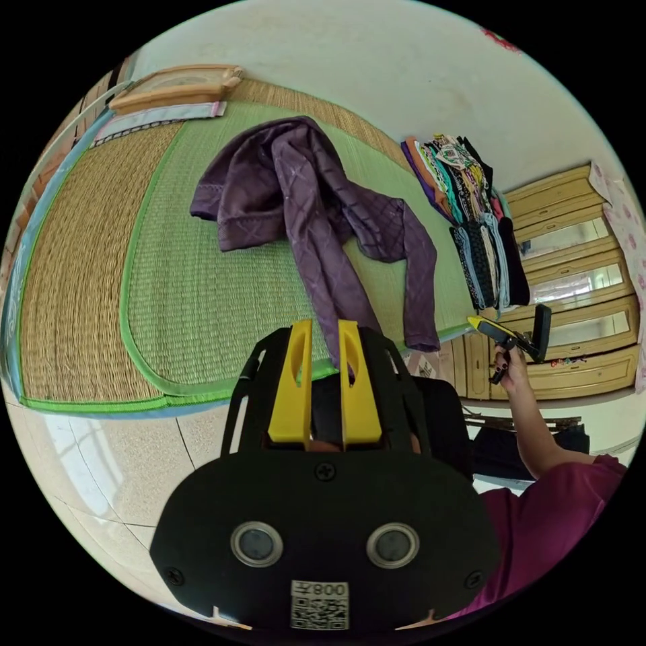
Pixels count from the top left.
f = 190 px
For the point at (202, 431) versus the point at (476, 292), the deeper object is the point at (476, 292).
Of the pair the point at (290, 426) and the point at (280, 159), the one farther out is the point at (280, 159).
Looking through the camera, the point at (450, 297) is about 0.598 m away.
